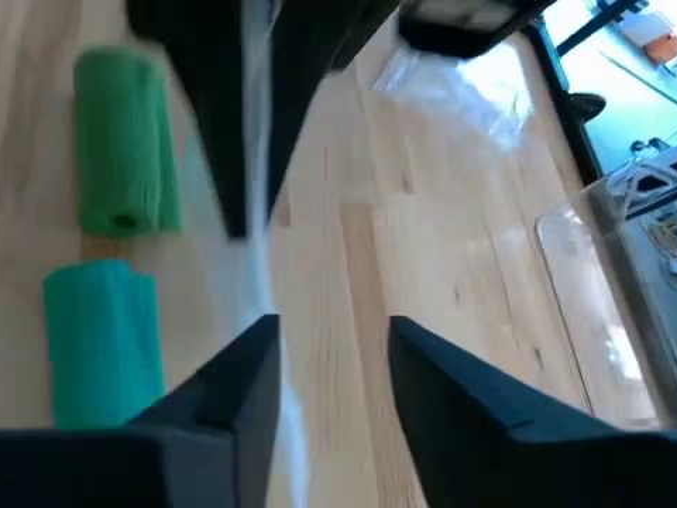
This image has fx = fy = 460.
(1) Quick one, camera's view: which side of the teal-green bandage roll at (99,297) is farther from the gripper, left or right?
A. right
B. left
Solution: B.
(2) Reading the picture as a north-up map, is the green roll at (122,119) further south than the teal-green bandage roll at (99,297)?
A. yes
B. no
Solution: B.
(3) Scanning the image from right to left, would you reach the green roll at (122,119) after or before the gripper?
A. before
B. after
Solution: B.
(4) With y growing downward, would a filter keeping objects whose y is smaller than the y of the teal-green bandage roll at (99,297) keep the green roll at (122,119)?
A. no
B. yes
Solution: B.
